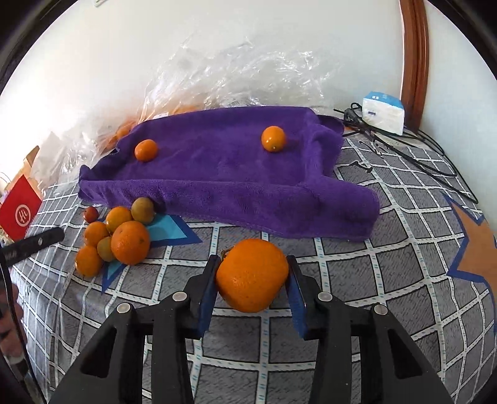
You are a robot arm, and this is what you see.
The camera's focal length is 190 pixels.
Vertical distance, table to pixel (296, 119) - 2cm
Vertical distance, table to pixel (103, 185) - 4cm
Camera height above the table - 13cm
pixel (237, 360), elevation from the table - 0cm
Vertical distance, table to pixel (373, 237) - 0cm
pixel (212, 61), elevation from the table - 12cm
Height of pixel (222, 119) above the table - 2cm
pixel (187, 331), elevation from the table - 6cm
